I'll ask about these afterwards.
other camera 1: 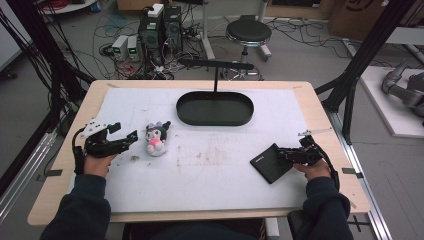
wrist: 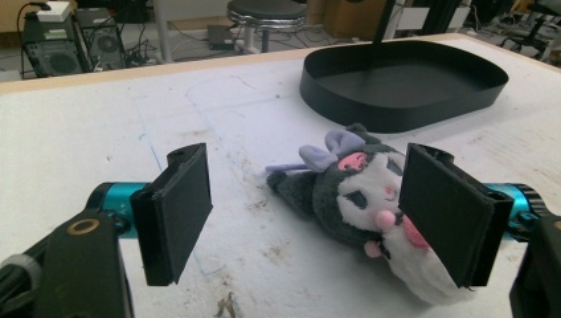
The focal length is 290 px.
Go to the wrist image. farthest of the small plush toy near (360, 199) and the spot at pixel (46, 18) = spot at pixel (46, 18)
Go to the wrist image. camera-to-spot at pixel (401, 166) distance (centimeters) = 16.9
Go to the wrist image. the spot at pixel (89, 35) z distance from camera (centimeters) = 127.7
